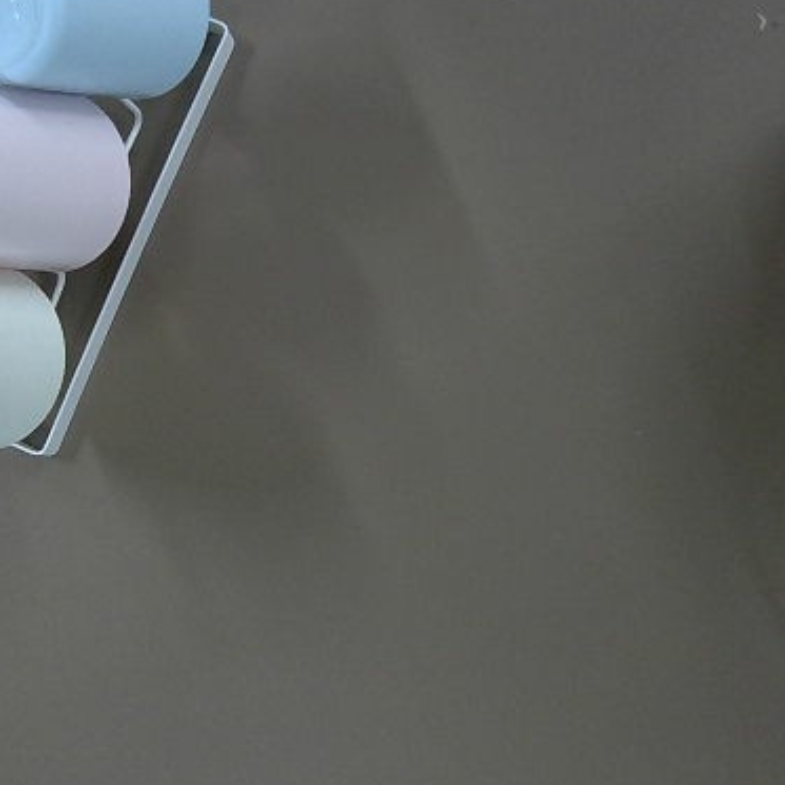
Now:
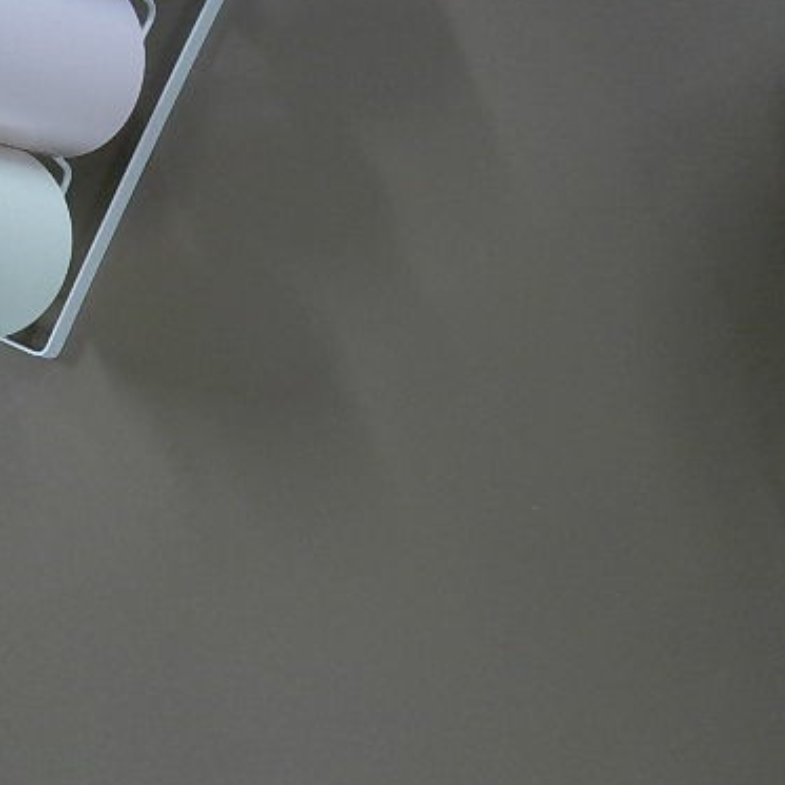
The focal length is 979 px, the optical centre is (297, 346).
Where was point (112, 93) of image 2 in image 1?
[99, 213]
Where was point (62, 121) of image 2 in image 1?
[51, 244]
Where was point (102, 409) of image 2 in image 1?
[100, 504]
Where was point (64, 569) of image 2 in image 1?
[67, 663]
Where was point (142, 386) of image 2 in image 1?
[138, 481]
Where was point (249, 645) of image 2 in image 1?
[249, 735]
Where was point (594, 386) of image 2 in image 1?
[577, 472]
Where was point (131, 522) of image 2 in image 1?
[131, 616]
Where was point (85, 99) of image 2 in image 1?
[73, 224]
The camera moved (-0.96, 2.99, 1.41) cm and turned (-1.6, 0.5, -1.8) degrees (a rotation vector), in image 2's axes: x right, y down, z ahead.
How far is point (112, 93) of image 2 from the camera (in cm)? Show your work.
Match in image 1: (99, 213)
Lens distortion: small
Without the rotation = (99, 213) rotated by (1.6, -0.5, 1.8) degrees = (94, 178)
Shift in y = 178 - 93 = 85 px
Pixels from centre = 178 - 346 = -168 px
Depth = (focal length * move down - pixels from centre * move ahead) / shift = (979 * 2.99 - (-168) * 1.41) / 85 = (2927.21 - (-236.88)) / 85 = 3164.09 / 85 = 37.2 cm
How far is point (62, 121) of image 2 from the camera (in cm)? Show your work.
Match in image 1: (51, 244)
Lens distortion: small
Without the rotation = (51, 244) rotated by (1.6, -0.5, 1.8) degrees = (45, 208)
Shift in y = 208 - 121 = 87 px
Pixels from centre = 208 - 346 = -138 px
Depth = (focal length * move down - pixels from centre * move ahead) / shift = (979 * 2.99 - (-138) * 1.41) / 87 = (2927.21 - (-194.58)) / 87 = 3121.79 / 87 = 35.9 cm
